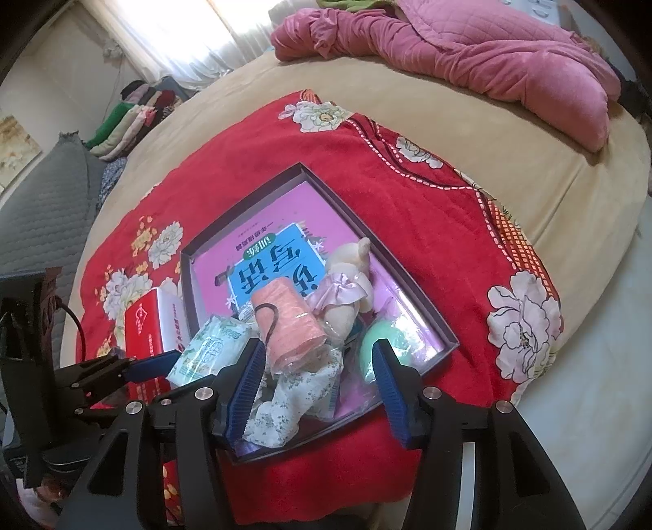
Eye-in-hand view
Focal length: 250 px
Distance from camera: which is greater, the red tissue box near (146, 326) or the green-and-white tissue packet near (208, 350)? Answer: the red tissue box
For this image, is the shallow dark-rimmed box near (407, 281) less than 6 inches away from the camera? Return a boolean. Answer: false
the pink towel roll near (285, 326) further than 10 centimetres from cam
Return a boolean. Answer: true
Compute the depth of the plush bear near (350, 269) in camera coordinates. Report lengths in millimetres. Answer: 208 millimetres
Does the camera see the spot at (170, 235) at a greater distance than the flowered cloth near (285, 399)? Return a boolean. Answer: true
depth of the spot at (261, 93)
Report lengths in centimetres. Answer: 65.3 centimetres
